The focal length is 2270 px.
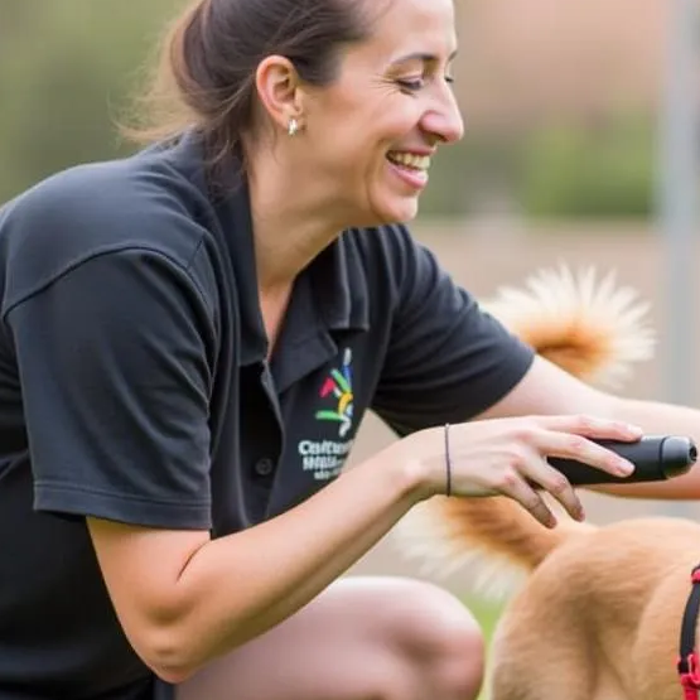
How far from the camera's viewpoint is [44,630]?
372 cm

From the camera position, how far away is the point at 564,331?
4.44 metres

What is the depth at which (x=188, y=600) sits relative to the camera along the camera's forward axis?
3.42 m

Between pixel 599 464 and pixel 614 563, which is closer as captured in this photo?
pixel 599 464

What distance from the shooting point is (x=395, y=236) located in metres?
4.11

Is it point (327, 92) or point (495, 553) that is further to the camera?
point (495, 553)

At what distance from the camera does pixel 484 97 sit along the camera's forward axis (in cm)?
3160

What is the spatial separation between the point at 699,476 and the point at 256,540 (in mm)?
1027

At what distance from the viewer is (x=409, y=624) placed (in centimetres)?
416

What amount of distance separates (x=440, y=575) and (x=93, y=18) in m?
22.1

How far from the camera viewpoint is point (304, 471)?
3.96m

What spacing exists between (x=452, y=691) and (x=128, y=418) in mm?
1054

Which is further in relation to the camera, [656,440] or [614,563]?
[614,563]

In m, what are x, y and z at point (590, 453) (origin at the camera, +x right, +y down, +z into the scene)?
(0.36, 0.16, 3.40)

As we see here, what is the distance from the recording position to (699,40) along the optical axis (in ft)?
47.4

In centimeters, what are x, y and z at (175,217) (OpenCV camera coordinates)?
(-27, -20, 354)

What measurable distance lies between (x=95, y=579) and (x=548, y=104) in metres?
29.0

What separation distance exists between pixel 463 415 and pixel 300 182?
0.68 m

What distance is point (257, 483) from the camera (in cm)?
385

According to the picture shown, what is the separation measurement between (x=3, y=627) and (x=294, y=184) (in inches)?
34.0

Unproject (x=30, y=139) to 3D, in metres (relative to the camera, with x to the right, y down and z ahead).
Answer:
(-3.57, -2.36, 25.81)
